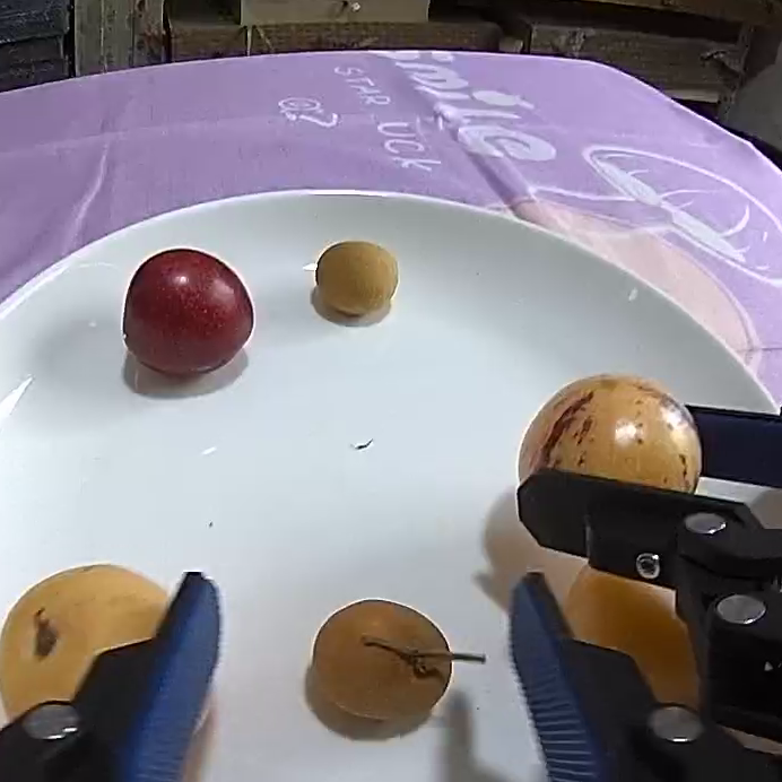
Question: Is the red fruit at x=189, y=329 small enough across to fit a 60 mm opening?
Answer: yes

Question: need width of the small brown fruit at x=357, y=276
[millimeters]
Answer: The small brown fruit at x=357, y=276: about 29 mm.

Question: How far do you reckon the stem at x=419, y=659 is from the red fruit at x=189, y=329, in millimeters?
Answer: 120 mm

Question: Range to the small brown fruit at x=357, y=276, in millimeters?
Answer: Close to 238 mm.

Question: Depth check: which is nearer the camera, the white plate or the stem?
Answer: The stem, by the look of it.

